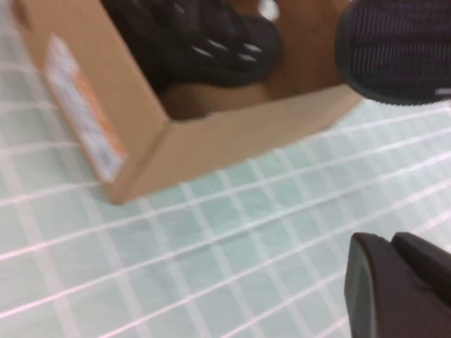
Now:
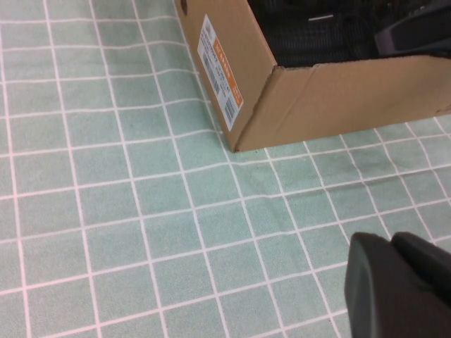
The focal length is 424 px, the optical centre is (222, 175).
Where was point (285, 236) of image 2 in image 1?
[174, 310]
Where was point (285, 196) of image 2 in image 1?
[171, 258]
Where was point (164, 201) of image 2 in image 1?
[16, 292]
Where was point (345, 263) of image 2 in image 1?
[240, 327]
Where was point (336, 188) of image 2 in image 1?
[224, 239]
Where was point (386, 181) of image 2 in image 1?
[271, 224]
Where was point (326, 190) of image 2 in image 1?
[214, 243]
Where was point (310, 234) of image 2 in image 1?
[202, 300]
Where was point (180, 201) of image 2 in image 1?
[37, 288]
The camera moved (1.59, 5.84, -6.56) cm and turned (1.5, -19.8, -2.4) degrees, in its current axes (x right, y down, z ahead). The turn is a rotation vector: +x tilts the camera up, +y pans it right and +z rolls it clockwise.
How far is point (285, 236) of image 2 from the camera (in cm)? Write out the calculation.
Match in image 1: (174, 310)
Lens distortion: small
Without the rotation = (174, 310) rotated by (-1.5, 19.8, 2.4) degrees = (317, 326)
Parallax in y = 326 − 236 = 90 px
Pixels from centre = 326 − 175 = 151 px
Depth = (focal length × move down − pixels from centre × move ahead) / parallax = (424 × 5.84 − 151 × (-6.56)) / 90 = (2476.16 − (-990.56)) / 90 = 3466.72 / 90 = 38.5 cm
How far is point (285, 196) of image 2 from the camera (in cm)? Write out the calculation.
Match in image 1: (171, 258)
Lens distortion: small
Without the rotation = (171, 258) rotated by (-1.5, 19.8, 2.4) degrees = (316, 272)
Parallax in y = 272 − 196 = 76 px
Pixels from centre = 272 − 175 = 97 px
Depth = (focal length × move down − pixels from centre × move ahead) / parallax = (424 × 5.84 − 97 × (-6.56)) / 76 = (2476.16 − (-636.32)) / 76 = 3112.48 / 76 = 41.0 cm
